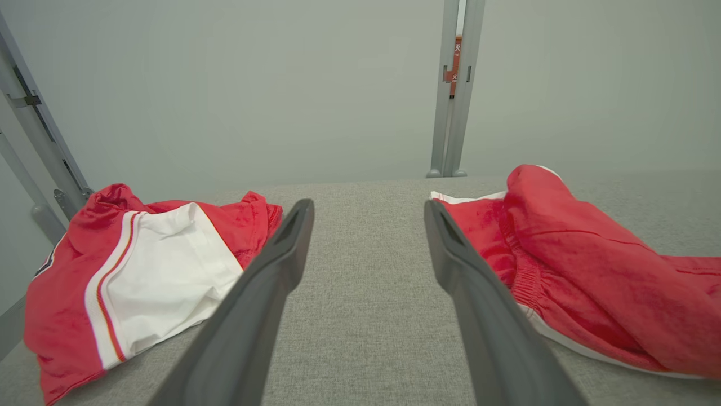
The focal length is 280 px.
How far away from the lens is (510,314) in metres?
0.062

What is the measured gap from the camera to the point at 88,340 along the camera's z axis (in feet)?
0.635

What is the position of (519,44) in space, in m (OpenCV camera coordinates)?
(0.346, -0.323, 0.588)

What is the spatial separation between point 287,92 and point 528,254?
23.43 inches

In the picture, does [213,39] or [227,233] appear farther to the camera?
[213,39]

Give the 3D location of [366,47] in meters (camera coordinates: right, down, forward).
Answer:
(0.014, -0.321, 0.600)

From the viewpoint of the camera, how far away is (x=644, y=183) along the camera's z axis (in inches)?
15.58

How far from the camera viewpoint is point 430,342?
0.201 metres

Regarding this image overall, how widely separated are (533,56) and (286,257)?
2.414ft

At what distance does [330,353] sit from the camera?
0.651ft

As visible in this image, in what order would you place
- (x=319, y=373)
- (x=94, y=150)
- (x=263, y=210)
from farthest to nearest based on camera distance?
(x=94, y=150) > (x=263, y=210) > (x=319, y=373)

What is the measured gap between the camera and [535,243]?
0.228 m

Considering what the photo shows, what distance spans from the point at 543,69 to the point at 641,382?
25.36 inches

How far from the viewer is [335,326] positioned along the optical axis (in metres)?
0.216

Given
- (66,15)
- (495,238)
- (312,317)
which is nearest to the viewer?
(312,317)

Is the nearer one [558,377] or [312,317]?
[558,377]

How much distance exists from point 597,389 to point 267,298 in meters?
0.227

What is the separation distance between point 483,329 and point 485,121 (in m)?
0.704

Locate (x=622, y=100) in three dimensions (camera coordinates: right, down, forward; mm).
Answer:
(638, -227, 645)

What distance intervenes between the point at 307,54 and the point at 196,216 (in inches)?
18.36

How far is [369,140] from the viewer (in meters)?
0.705

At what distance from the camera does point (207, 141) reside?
70.3 cm

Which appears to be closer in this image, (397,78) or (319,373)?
(319,373)
